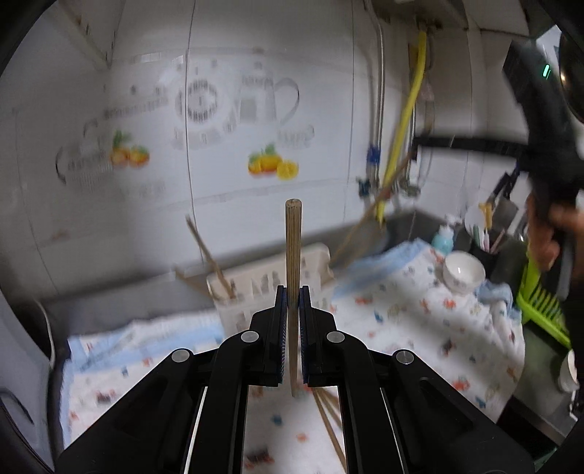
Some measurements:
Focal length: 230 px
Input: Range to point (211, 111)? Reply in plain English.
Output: Relative to the camera, point (211, 111) sits at a depth of 289 mm.
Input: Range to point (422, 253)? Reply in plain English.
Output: Relative to the camera, point (422, 253) sits at a depth of 546 mm.
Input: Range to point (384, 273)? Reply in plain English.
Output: Relative to the camera, point (384, 273) sits at a depth of 542 mm.
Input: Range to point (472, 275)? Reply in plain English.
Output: Relative to the camera, point (472, 275) sits at a depth of 460 mm.
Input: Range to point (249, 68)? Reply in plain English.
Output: Relative to the camera, point (249, 68) sits at a depth of 282 mm.
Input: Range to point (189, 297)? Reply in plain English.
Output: Relative to the camera, point (189, 297) sits at a depth of 363 mm.
